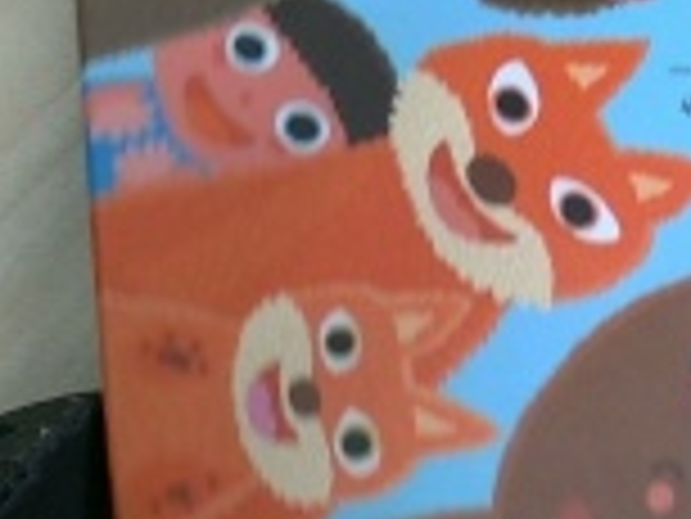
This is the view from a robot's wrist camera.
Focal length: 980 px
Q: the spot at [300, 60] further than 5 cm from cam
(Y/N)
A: Y
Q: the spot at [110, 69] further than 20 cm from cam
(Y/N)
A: N
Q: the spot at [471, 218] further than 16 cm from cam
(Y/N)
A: N
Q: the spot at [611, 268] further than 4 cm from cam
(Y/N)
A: Y
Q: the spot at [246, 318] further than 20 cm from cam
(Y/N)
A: N
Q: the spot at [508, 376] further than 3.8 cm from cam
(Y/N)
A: Y
